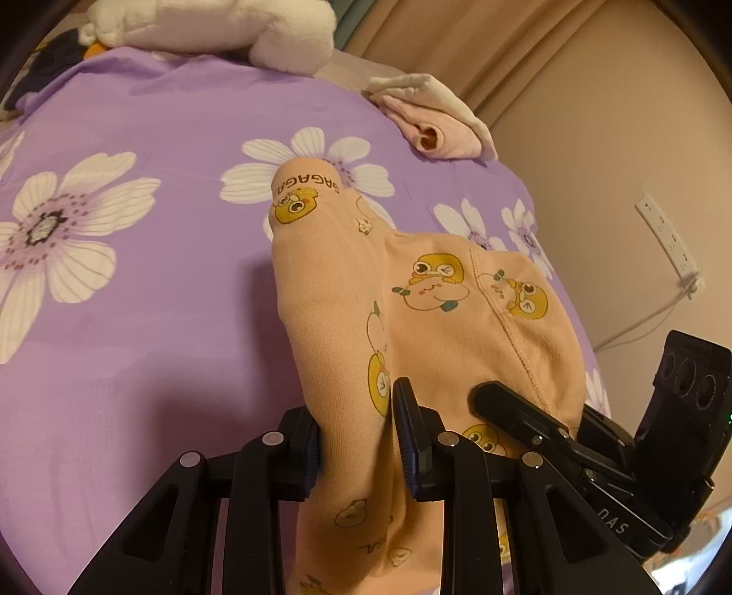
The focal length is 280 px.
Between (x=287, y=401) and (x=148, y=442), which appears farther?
(x=287, y=401)

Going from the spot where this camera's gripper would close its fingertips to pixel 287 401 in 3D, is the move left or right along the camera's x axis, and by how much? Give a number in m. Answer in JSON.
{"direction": "left", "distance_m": 0.051}

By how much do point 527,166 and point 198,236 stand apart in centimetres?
141.7

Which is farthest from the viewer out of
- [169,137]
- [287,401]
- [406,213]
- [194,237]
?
[406,213]

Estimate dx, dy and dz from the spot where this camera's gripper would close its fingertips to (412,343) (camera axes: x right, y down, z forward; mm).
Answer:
(26, -19, 22)

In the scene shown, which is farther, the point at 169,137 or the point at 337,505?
the point at 169,137

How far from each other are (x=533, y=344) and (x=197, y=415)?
0.674 feet

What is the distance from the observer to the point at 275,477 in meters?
0.067

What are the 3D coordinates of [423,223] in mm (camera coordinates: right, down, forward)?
(86, -133, 390)

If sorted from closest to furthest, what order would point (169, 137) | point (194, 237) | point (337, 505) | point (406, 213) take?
point (337, 505) < point (194, 237) < point (169, 137) < point (406, 213)

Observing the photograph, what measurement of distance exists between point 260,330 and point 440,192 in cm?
40.2

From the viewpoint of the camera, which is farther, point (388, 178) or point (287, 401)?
point (388, 178)

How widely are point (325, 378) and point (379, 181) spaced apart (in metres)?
0.371

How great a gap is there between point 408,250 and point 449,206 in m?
0.329

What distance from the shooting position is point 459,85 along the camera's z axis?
984 mm

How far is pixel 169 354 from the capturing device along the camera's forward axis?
0.151 meters

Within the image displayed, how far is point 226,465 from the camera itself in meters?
0.069

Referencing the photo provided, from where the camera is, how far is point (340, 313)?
0.108m

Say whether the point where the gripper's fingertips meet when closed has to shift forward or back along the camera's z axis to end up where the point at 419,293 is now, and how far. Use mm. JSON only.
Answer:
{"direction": "forward", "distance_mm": 36}

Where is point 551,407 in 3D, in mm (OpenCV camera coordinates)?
(104, 52, 125)

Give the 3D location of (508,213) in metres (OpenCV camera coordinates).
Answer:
(0.374, -0.260, 0.629)

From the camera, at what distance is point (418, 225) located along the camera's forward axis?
38.1cm

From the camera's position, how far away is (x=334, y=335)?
10.2 cm

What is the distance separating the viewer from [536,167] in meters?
1.015

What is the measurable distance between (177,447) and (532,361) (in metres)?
0.213

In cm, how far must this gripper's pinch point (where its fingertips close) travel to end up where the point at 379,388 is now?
2.6

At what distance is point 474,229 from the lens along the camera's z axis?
0.462m
